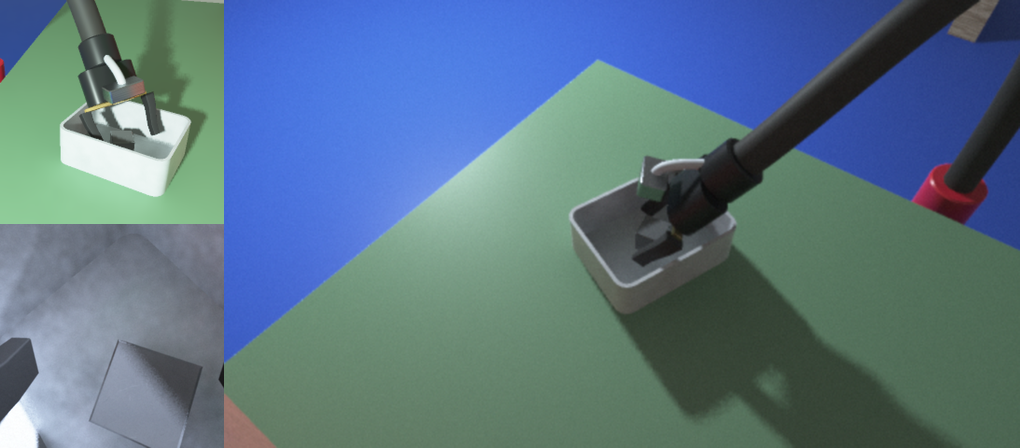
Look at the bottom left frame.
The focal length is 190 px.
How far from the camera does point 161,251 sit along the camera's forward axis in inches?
5.36

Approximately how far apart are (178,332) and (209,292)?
3.3 cm

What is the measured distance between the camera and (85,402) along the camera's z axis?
12.7cm

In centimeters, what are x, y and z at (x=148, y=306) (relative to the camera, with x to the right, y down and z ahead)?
(2.6, -2.1, 13.1)

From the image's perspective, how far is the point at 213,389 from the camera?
0.110m

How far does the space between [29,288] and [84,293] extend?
3.8cm

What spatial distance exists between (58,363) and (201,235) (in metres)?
0.118

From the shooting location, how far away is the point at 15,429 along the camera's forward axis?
0.118 meters

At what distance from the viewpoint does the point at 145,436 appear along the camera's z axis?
78 millimetres

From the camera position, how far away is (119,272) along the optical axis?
142mm

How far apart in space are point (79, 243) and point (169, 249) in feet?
0.200

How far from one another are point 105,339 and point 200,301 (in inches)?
2.77

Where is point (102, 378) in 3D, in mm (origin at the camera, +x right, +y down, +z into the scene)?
(-6, 29, 128)

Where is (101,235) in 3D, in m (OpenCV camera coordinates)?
(-0.007, -0.072, 0.135)

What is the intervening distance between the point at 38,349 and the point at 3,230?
0.258 feet

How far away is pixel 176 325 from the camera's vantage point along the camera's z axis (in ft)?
0.405

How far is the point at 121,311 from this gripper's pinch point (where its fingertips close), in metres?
0.050

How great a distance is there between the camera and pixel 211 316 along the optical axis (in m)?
0.119

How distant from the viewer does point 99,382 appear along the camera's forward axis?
128mm
